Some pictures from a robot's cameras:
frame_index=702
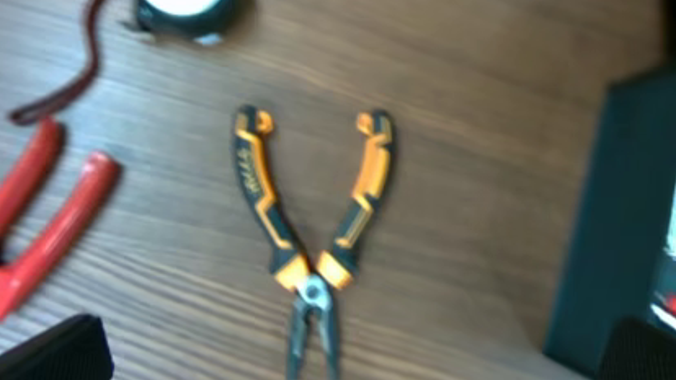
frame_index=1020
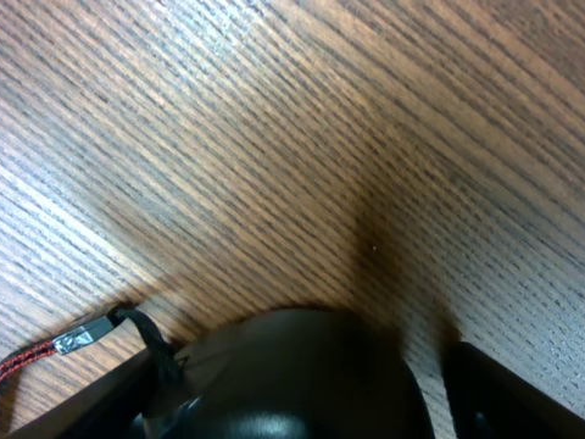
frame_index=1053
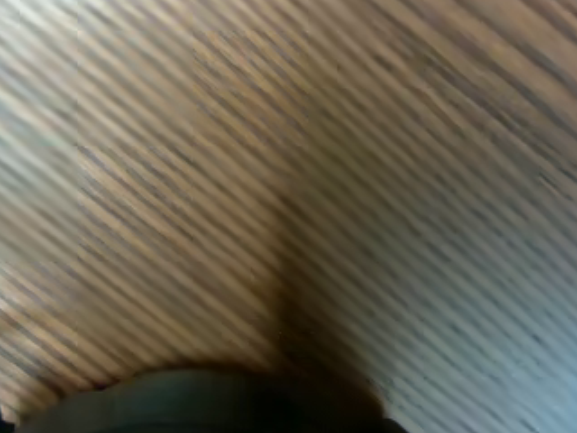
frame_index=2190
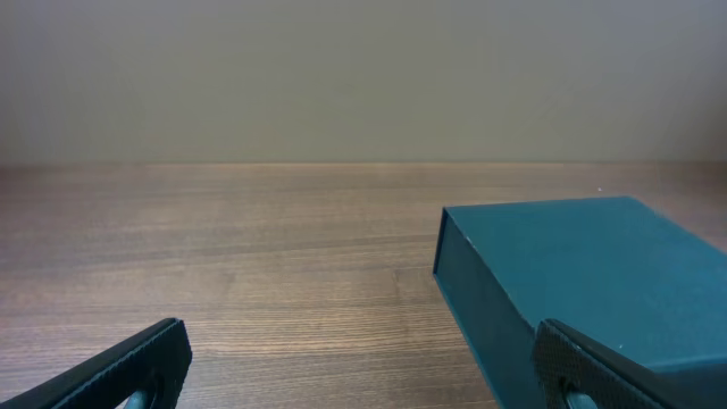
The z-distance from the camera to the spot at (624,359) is 0.070 m.
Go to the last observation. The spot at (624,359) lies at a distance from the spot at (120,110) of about 0.666 m.
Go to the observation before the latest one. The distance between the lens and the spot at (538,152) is 0.088 m.
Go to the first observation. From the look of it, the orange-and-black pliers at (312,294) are 0.296 m from the camera.
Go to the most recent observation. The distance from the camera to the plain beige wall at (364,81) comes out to 0.566 m.
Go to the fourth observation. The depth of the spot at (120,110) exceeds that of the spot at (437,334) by 0.242 m.
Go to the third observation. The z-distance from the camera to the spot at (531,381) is 0.100 m.
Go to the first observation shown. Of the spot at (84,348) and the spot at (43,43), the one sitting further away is the spot at (43,43).
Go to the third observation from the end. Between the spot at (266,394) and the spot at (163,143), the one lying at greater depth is the spot at (163,143).
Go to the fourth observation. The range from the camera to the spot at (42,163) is 0.585 m.
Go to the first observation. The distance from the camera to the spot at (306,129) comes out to 0.314 m.
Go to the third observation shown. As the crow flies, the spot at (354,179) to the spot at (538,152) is 0.025 m.
